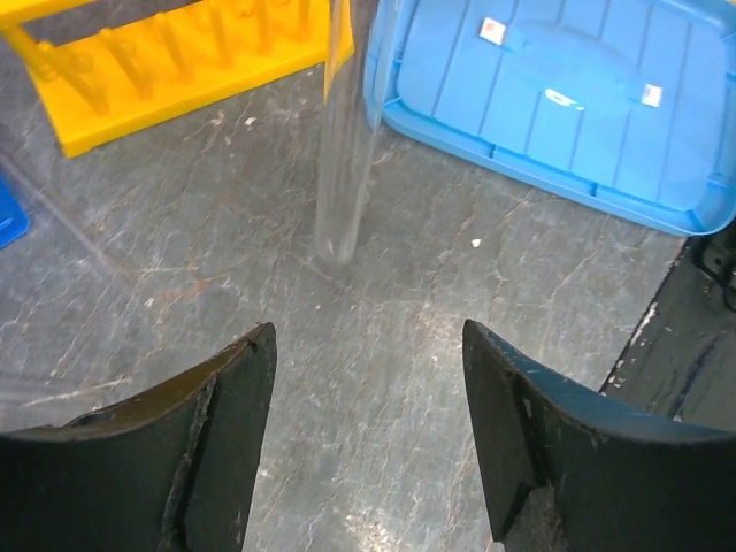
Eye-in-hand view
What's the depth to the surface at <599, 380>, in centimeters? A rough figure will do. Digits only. 36
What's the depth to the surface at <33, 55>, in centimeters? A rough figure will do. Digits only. 30
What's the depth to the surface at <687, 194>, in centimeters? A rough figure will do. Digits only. 39
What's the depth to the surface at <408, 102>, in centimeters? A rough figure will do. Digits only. 37
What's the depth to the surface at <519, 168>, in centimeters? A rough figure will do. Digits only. 36
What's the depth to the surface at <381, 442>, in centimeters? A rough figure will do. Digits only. 33
